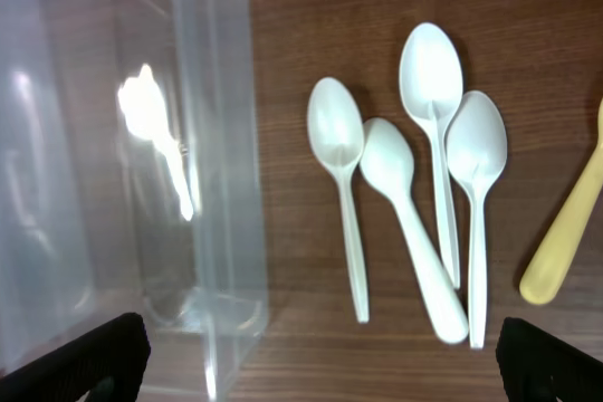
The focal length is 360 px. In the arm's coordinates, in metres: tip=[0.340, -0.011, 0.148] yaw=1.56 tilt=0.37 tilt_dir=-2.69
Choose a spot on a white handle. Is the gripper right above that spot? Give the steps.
White handle: at (442, 305)
Spot straight below the gripper: (362, 228)
Offset right in the picture ≈ 0.055 m
Offset up in the picture ≈ -0.048 m
Picture right, in the arm's axes = (cos(yaw), sin(yaw)) = (cos(1.56), sin(1.56)) = (0.011, 1.000)
Picture up, in the arm's axes = (-sin(yaw), cos(yaw)) = (-1.000, 0.011)
Move = offset right * picture right + offset up * picture up = 0.055 * (0.011, 1.000) + (-0.048) * (-1.000, 0.011) = (0.049, 0.054) m
Goal = tip + move = (0.340, -0.011) + (0.049, 0.054) = (0.389, 0.043) m
Length of the move = sqrt(0.049^2 + 0.054^2) = 0.073 m
Lined up (within 0.02 m)? 0.073 >= 0.02, so no
